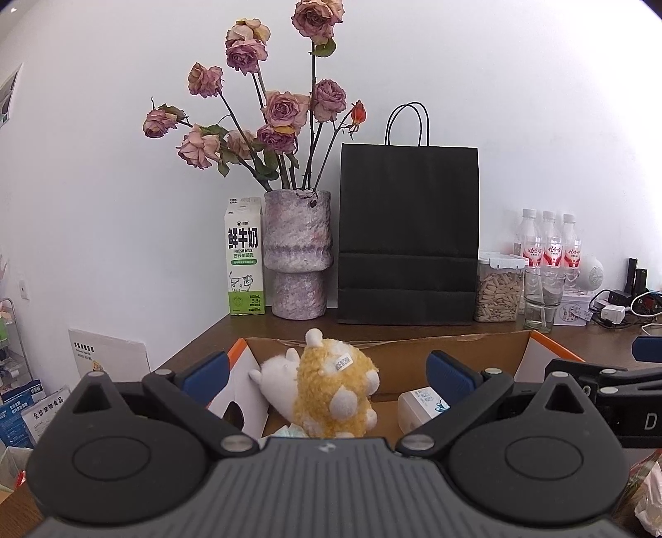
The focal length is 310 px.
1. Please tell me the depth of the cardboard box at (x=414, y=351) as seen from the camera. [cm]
30.7 cm
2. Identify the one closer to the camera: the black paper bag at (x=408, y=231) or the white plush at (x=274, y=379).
The white plush
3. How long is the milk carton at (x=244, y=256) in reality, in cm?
23.9 cm
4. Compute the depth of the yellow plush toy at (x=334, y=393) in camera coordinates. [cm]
19.2 cm
